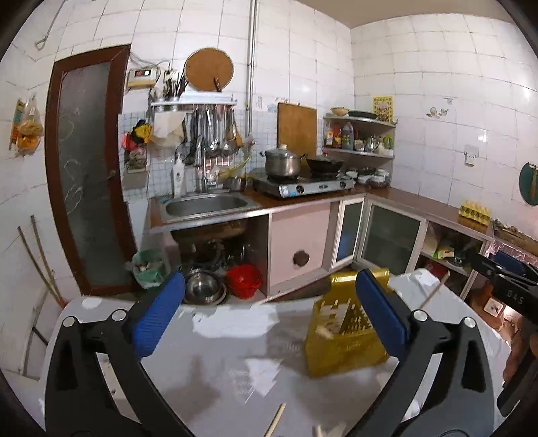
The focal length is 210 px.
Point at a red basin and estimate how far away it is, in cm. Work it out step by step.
Pixel: (243, 280)
Edges: (226, 284), (261, 278)
Size in pixels = √((261 - 226)² + (284 - 278)²) = 36 px
True size ≈ 23.0 cm
Distance from the camera = focal length · true size / size in pixels = 210 · 23.0 / 36 = 134.2 cm
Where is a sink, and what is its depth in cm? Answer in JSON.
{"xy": [208, 205], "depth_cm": 113.7}
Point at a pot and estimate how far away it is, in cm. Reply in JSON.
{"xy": [282, 165], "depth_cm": 127.9}
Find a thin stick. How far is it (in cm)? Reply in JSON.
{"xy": [433, 292], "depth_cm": 40.8}
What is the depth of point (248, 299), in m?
1.250
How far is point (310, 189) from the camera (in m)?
1.289
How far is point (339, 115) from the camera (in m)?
1.707
